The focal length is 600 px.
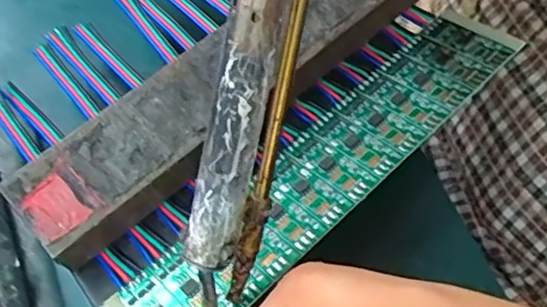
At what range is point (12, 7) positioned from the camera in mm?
254

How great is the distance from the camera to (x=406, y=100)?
212 millimetres

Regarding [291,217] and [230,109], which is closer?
[230,109]

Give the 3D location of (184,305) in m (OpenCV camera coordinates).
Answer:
(-0.026, 0.045, 0.175)

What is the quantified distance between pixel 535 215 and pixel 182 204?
0.146 meters

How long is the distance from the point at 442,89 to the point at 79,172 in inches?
4.94

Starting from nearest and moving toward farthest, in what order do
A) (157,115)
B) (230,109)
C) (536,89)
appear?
1. (230,109)
2. (157,115)
3. (536,89)

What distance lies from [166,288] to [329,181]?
62 millimetres

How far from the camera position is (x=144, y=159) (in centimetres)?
17.9

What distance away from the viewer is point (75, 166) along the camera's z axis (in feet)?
0.585

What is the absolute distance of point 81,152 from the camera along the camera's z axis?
0.180 meters

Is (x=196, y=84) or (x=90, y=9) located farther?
(x=90, y=9)

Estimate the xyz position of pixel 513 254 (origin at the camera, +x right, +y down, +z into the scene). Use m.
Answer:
(0.104, 0.044, 0.271)

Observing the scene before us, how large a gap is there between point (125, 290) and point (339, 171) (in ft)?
0.256

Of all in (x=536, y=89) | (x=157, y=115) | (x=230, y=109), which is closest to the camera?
(x=230, y=109)

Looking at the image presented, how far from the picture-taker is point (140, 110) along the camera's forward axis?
18.8 cm

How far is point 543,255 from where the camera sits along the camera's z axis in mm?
255

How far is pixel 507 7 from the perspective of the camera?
27.0cm

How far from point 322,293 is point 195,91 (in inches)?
3.20

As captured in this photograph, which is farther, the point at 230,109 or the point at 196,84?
the point at 196,84

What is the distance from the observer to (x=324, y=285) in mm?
144

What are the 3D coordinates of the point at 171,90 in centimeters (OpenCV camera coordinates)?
(-3.4, -2.0, 19.3)
